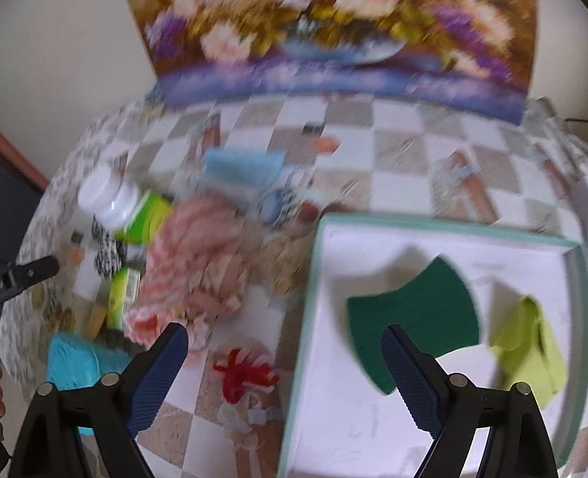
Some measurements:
**Question:** For the log: distance between the spot at column 442, row 95 and the spot at column 256, row 285, in cm? Digits only.
**Answer:** 34.6

**Question:** For the log: distance between the spot at column 219, row 224 and the spot at column 67, row 218, in cm? Digits only.
**Answer:** 37.2

**Question:** For the log: distance between the spot at column 99, row 144 and the spot at column 245, row 279, in cm? Digits only.
**Answer:** 51.1

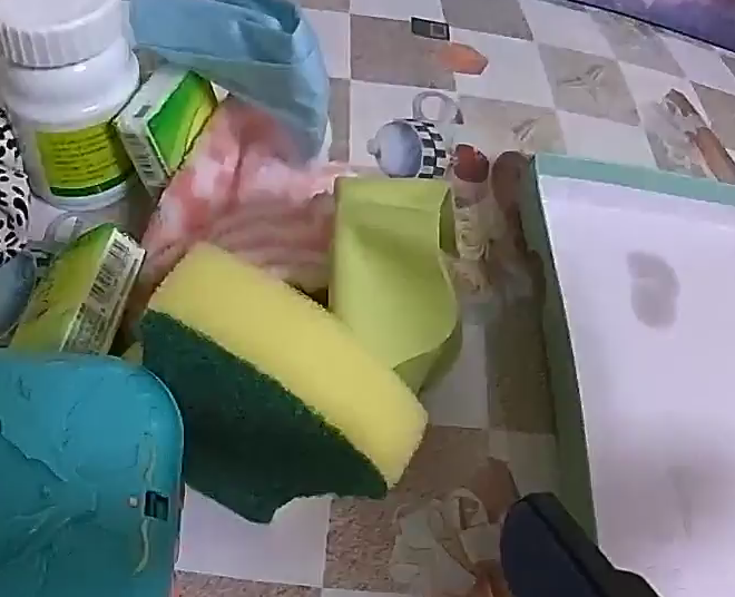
**Question:** For the log: distance between the spot at column 379, row 69 and the spot at column 3, row 293, in cm? Digits only.
**Answer:** 24.3

**Question:** For the log: distance between the spot at column 384, row 342 and the spot at column 654, row 21, in cm? Digits only.
**Answer:** 44.8

**Question:** For the log: distance between the spot at column 262, row 316 and the spot at column 697, row 62, in cm? Digits only.
**Answer:** 46.0

